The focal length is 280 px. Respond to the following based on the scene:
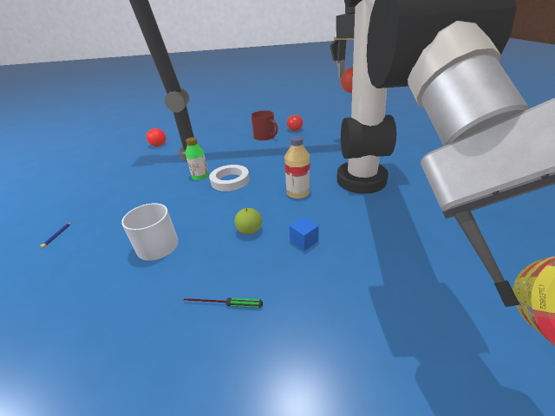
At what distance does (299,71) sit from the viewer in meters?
2.093

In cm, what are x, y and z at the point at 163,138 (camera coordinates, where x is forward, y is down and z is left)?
(107.0, -26.4, 43.1)

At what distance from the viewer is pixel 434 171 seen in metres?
0.272

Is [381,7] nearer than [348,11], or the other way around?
[381,7]

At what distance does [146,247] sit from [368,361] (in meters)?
0.448

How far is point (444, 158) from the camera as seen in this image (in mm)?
267

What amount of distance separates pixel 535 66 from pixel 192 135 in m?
2.139

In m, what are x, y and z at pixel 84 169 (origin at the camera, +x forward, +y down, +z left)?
(0.969, -0.132, 0.661)

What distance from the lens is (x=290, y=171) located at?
0.701 metres

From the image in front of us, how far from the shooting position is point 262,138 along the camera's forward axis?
106.6 centimetres

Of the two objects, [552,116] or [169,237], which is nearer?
[552,116]

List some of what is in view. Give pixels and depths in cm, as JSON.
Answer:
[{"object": "bottle", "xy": [297, 169], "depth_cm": 69.1}, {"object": "block", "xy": [303, 233], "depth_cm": 56.2}, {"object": "screwdriver", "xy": [235, 302], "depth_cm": 47.7}]

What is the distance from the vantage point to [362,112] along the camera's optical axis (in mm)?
658

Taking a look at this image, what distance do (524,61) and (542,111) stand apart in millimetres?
2327

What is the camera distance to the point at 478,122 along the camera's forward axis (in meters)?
0.246

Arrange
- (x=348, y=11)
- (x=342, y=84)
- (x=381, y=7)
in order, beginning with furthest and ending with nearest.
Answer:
(x=342, y=84) > (x=348, y=11) > (x=381, y=7)

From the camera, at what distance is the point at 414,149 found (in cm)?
92.8

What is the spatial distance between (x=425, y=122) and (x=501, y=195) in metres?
1.000
